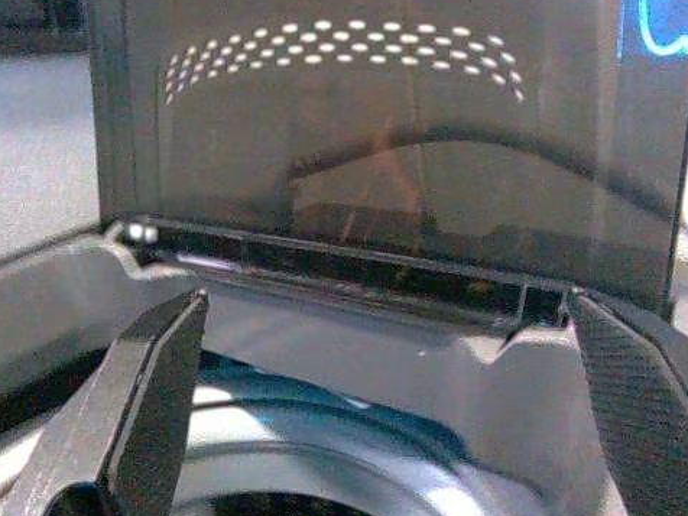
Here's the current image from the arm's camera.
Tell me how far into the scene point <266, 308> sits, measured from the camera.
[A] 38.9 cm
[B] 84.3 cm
[A]
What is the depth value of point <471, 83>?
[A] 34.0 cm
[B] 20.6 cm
[A]
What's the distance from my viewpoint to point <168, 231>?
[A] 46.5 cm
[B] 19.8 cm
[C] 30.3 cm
[A]
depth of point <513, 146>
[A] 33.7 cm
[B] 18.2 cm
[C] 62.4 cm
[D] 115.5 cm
[A]
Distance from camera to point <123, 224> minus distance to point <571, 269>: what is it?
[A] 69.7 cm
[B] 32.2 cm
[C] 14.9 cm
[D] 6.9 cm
[C]
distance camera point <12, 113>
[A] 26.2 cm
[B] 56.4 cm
[B]
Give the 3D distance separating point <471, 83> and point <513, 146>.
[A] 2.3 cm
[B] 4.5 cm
[B]
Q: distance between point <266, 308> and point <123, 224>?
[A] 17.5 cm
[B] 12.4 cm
[A]
